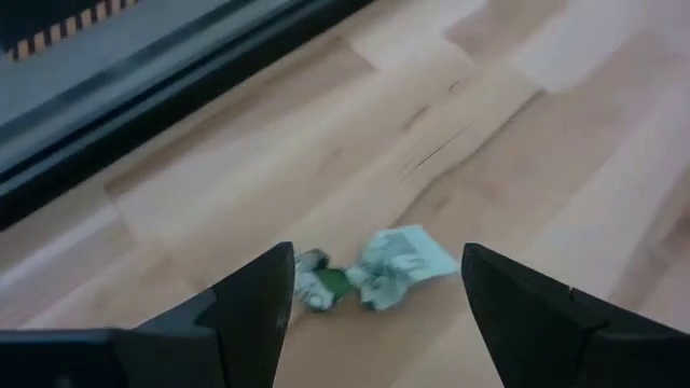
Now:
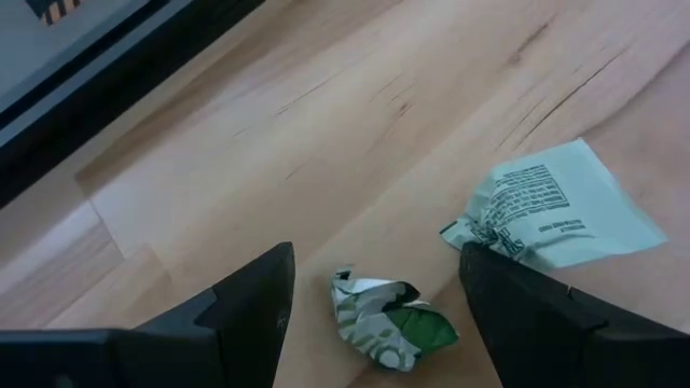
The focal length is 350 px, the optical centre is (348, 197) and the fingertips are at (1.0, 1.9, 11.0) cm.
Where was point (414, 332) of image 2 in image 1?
[329, 283]
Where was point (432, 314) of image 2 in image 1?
[339, 272]
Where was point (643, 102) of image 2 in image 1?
[476, 158]
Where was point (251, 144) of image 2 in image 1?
[235, 171]
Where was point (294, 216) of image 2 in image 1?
[261, 218]
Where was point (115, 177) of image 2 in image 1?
[134, 188]
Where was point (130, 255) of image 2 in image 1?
[142, 241]
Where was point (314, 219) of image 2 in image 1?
[274, 221]
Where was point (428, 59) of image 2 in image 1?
[353, 123]
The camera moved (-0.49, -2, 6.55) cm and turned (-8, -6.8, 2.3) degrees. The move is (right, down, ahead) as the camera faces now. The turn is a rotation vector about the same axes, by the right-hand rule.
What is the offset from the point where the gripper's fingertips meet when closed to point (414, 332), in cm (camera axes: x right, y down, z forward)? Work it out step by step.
Match in image 1: (329, 283)
Lens distortion: small
Without the rotation = (329, 283) rotated by (8, 6.8, -2.3) degrees = (373, 232)
Parallax in y = 232 - 332 = -100 px
Pixels from centre = 232 - 197 = 35 px
Depth = (focal length * move down - pixels from centre * move ahead) / parallax = (350 * (-2) - 35 * 6.55) / (-100) = (-700 - 229.25) / (-100) = -929.25 / (-100) = 9.3 cm
Right of the camera = (x - centre x) * depth / focal length = (414 - 348) * 9.3 / 350 = 1.8 cm
Down from the camera = (y - centre y) * depth / focal length = (332 - 197) * 9.3 / 350 = 3.6 cm
From the fingertips = (right, down, depth) - fingertips = (1.8, 3.6, 9.3) - (1.0, 1.9, 11.0) = (0.8, 1.7, -1.7) cm
Would the fingertips close on that exact spot? maybe
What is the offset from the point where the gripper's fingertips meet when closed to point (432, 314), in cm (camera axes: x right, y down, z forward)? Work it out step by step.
Match in image 1: (339, 272)
Lens distortion: small
Without the rotation = (339, 272) rotated by (8, 6.8, -2.3) degrees = (382, 222)
Parallax in y = 222 - 314 = -92 px
Pixels from centre = 222 - 197 = 25 px
Depth = (focal length * move down - pixels from centre * move ahead) / parallax = (350 * (-2) - 25 * 6.55) / (-92) = (-700 - 163.75) / (-92) = -863.75 / (-92) = 9.4 cm
Right of the camera = (x - centre x) * depth / focal length = (432 - 348) * 9.4 / 350 = 2.3 cm
Down from the camera = (y - centre y) * depth / focal length = (314 - 197) * 9.4 / 350 = 3.1 cm
From the fingertips = (right, down, depth) - fingertips = (2.3, 3.1, 9.4) - (1.0, 1.9, 11.0) = (1.3, 1.2, -1.6) cm
Would the fingertips close on that exact spot? yes
